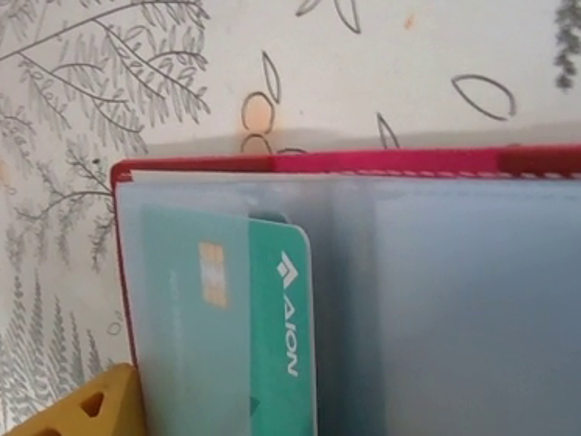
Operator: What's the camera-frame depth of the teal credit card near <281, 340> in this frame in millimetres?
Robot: 95 mm from the camera.
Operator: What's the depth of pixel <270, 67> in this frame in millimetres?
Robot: 109 mm from the camera.
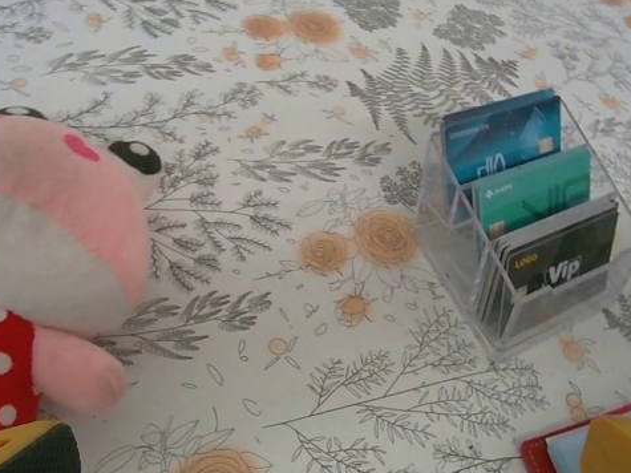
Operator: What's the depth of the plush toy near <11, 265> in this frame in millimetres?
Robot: 198 mm from the camera.
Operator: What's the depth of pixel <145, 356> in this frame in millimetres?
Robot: 260 mm from the camera.
